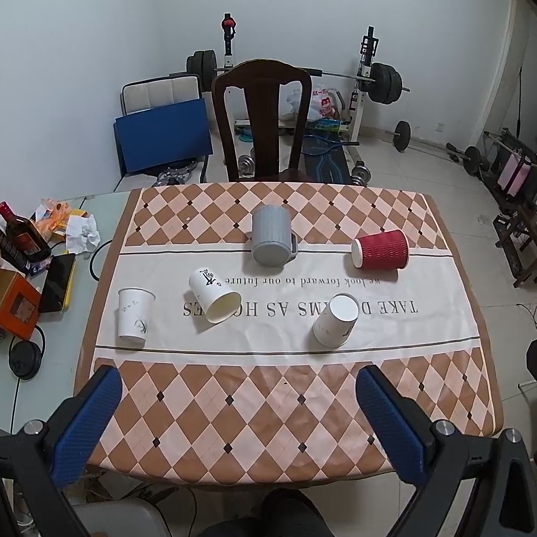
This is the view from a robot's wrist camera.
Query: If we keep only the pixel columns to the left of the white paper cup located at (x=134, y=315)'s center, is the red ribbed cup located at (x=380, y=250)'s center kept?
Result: no
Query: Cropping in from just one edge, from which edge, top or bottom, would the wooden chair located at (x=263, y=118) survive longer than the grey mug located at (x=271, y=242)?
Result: bottom
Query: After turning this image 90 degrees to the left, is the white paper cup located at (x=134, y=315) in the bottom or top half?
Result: bottom
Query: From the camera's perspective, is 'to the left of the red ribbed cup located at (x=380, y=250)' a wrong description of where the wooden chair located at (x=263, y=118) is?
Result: no
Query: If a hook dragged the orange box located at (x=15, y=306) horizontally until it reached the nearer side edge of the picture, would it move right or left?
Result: left
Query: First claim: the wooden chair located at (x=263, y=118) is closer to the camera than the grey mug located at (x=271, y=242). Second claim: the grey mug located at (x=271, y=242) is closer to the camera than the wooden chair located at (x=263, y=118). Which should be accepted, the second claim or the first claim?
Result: the second claim
